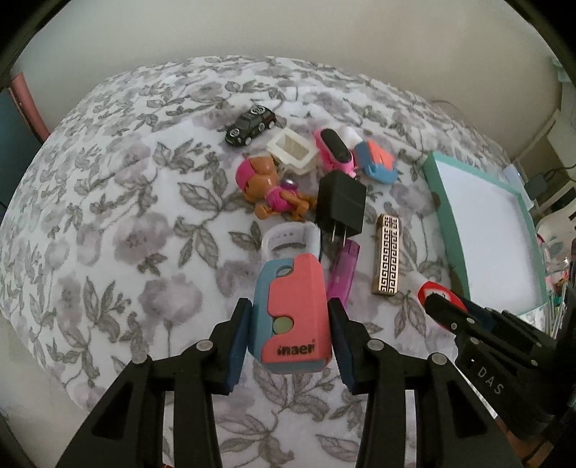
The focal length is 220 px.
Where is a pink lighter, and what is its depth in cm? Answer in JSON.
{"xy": [345, 267], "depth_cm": 18.9}
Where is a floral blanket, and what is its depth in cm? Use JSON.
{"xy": [130, 236], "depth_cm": 19.1}
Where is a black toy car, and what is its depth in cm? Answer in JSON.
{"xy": [255, 121], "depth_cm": 23.2}
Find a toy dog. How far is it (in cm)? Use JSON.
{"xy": [256, 176], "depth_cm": 18.6}
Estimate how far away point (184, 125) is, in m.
0.238
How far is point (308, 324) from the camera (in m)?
0.097
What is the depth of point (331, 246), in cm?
20.5
